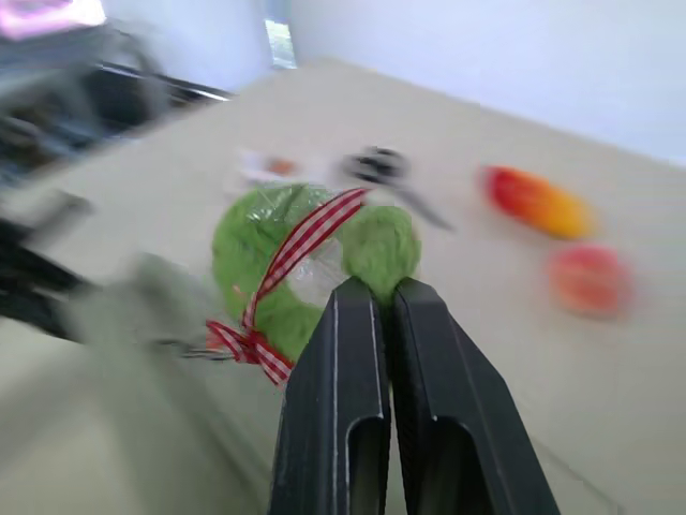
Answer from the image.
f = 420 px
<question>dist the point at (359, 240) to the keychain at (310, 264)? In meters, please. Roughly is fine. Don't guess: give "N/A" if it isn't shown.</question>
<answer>0.04 meters</answer>
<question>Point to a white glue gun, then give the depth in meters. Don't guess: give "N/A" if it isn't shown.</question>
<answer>N/A</answer>
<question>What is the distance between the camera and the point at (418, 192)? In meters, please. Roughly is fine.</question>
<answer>0.51 meters</answer>
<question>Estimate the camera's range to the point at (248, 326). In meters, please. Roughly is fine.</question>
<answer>0.14 meters</answer>
